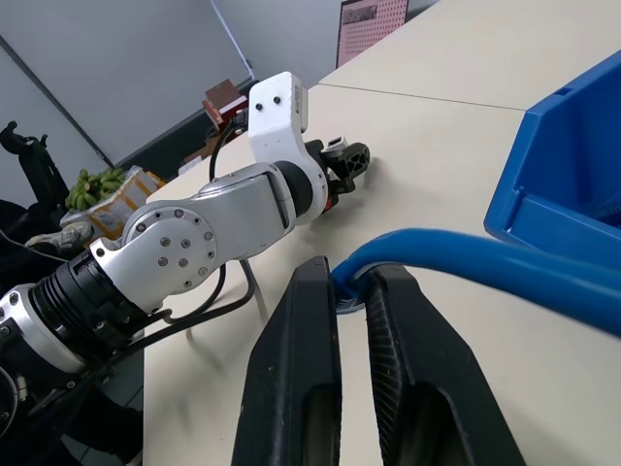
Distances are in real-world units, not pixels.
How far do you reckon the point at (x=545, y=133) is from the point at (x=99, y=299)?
241 millimeters
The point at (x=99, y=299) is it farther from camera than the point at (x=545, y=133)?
yes
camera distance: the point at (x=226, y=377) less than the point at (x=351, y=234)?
yes
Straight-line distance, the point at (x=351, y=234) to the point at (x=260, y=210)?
85 millimeters
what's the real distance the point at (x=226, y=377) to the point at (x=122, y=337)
70 millimeters
